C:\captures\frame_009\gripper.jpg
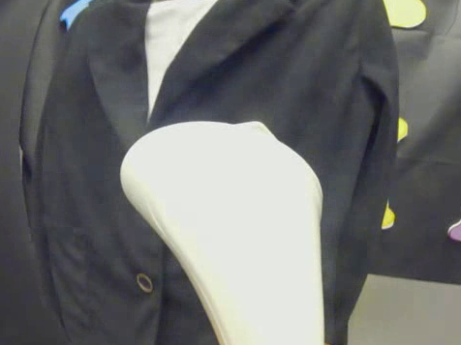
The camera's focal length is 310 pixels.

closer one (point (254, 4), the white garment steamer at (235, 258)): The white garment steamer at (235, 258)
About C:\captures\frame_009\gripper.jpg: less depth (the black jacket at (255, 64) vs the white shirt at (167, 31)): The black jacket
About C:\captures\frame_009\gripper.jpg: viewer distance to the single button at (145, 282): 285 mm
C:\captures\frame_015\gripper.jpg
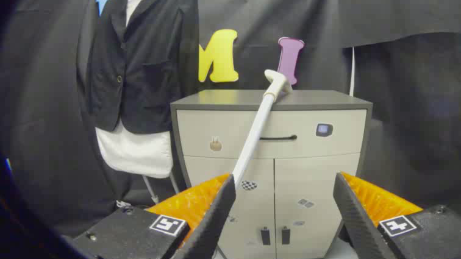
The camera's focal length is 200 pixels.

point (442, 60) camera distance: 305 mm
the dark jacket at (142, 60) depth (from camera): 544 mm
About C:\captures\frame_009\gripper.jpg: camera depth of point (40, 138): 344 mm
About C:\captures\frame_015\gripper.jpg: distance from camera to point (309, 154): 495 mm
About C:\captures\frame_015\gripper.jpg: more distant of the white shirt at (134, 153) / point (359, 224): The white shirt at (134, 153)
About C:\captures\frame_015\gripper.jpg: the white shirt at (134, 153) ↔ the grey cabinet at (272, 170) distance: 451 mm
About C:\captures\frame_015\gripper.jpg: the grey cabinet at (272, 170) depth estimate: 525 mm
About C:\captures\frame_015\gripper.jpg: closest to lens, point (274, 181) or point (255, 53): Point (274, 181)
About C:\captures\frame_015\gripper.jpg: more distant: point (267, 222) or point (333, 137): Point (267, 222)
